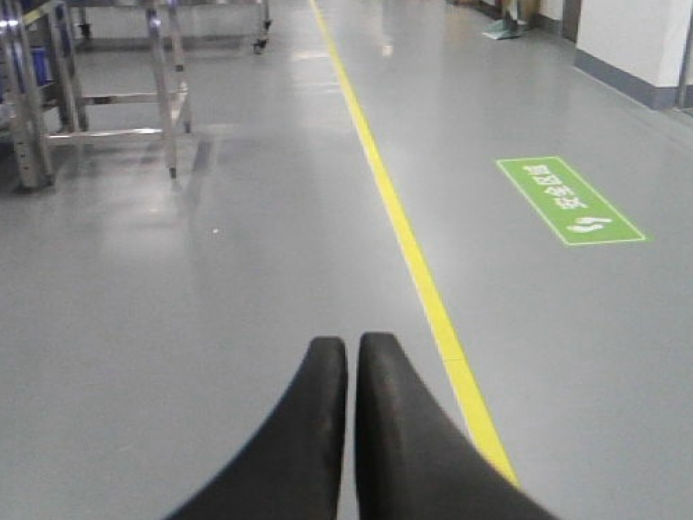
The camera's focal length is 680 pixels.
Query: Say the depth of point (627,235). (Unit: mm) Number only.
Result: 2157
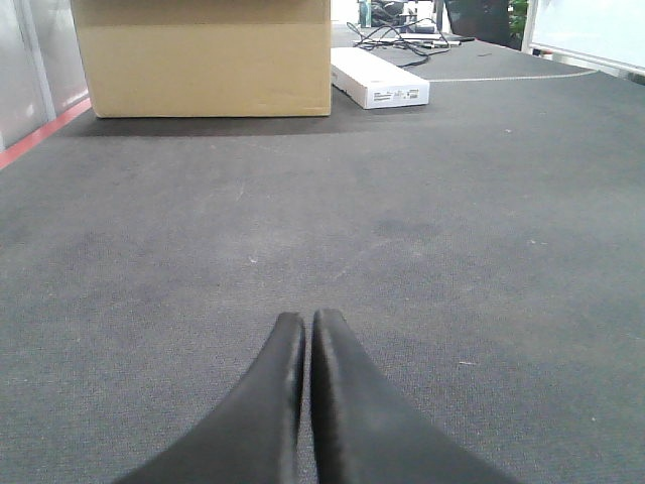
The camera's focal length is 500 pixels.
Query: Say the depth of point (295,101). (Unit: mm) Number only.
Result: 800
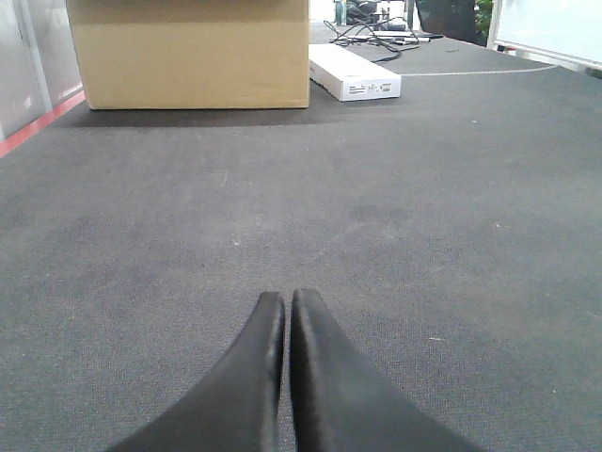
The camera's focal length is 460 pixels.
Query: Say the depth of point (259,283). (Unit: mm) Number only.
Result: 407
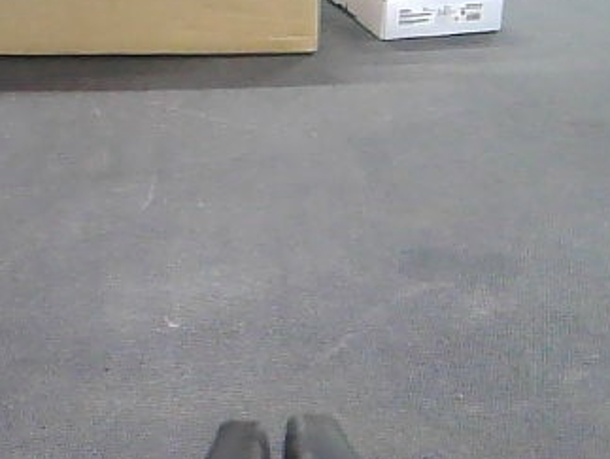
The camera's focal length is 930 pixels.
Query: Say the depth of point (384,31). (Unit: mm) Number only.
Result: 901
